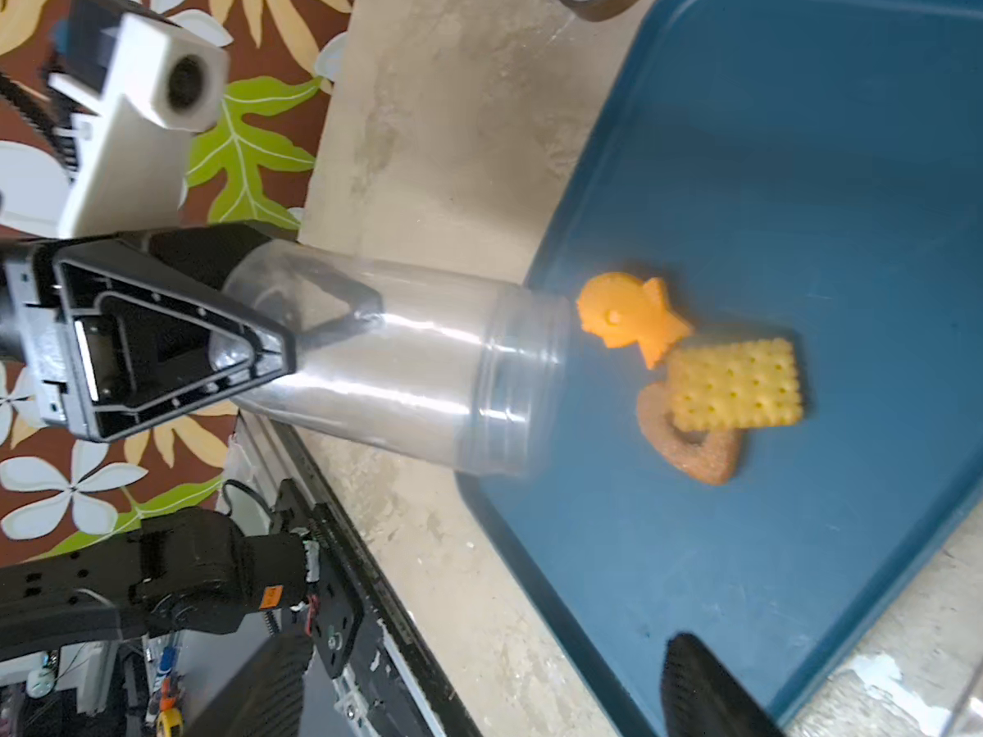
Input: Determine the vertical component, in the gripper camera image, of the tray located at x=913, y=168's offset from the gripper's pointing line. No need to be exact. Reply in plain English.
Output: I'd say 5 cm up.
Input: Along the viewing direction, how far away is the tray located at x=913, y=168? No need to be exact. Reply in plain English.
Output: Roughly 20 cm from the viewpoint.
Input: Is the tray located at x=913, y=168 positioned to the left or right of the gripper in this frame? Reply in plain English.
Output: Should be right.
